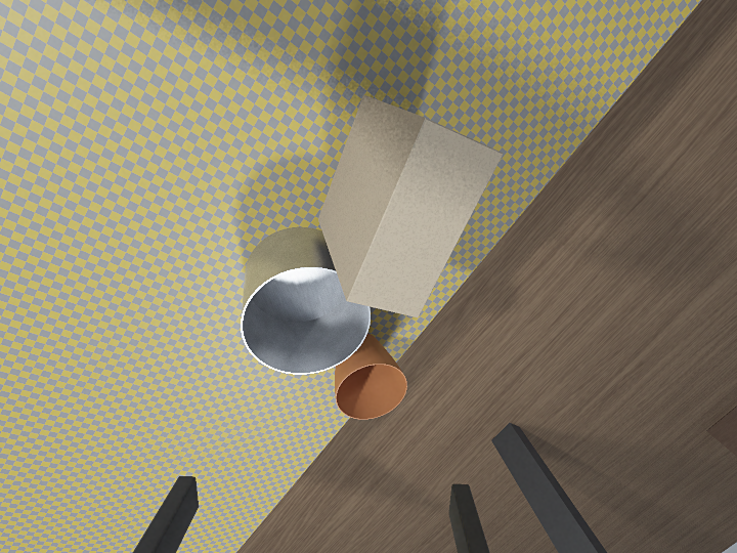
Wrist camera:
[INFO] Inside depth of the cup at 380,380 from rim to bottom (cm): 8 centimetres
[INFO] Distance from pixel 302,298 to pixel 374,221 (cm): 23 centimetres
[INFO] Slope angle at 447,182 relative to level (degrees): 0 deg
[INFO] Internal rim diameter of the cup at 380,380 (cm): 9 centimetres
